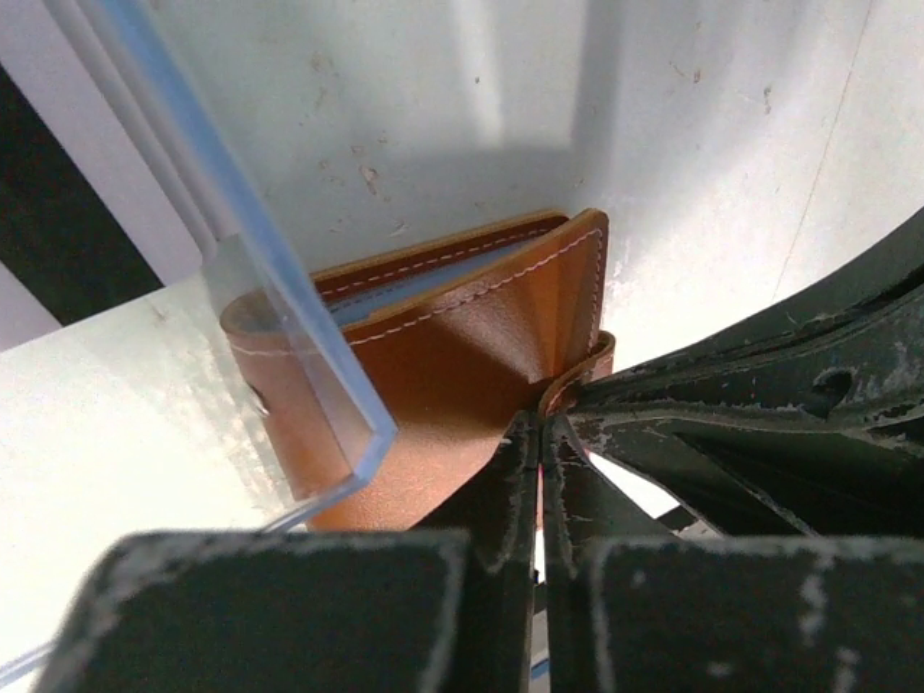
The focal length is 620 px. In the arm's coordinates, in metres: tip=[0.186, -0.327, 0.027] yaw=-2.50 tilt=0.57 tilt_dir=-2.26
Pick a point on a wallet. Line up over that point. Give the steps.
Wallet: pixel (465, 311)
Spot straight below the gripper: (502, 377)
Gap right in the picture ≈ -0.013 m
Gap up in the picture ≈ 0.036 m
Picture right, in the arm's axes = (cos(yaw), sin(yaw)) = (cos(-2.50), sin(-2.50)) = (-0.801, -0.598)
Picture up, in the arm's axes = (-sin(yaw), cos(yaw)) = (0.598, -0.801)
Move = gap right · picture right + gap up · picture up = -0.013 · (-0.801, -0.598) + 0.036 · (0.598, -0.801) = (0.032, -0.021) m
New position = tip + move = (0.186, -0.327) + (0.032, -0.021) = (0.218, -0.348) m
Length of the move = √(0.032² + (-0.021)²) = 0.038 m
Lined up already (within 0.02 m)? 0.038 ≥ 0.02, so no
